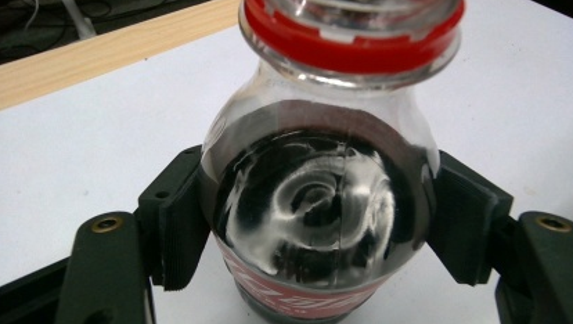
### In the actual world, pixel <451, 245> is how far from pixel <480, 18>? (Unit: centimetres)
32.5 cm

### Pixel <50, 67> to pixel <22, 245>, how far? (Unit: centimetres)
It's about 19.7 cm.

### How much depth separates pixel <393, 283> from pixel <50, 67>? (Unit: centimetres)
Depth difference is 12.7 cm.

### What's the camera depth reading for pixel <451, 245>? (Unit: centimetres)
Depth: 8.6 cm.

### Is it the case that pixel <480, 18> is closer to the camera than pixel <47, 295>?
No

